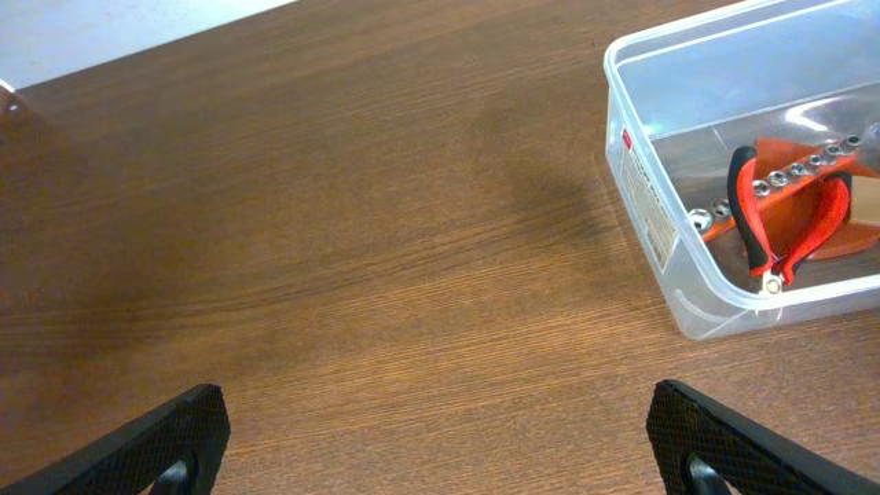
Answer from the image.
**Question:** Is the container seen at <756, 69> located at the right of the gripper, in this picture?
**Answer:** Yes

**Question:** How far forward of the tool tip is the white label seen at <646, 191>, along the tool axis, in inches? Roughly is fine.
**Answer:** 7 in

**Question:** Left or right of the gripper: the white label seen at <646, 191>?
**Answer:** Right

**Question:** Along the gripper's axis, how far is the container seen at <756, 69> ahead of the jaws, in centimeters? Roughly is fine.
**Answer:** 26 cm

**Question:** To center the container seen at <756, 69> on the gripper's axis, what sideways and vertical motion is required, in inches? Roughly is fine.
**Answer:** 9 in right; 2 in up

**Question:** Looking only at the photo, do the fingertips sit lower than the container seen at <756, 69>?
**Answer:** Yes

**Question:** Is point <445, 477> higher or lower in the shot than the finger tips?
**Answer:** Lower

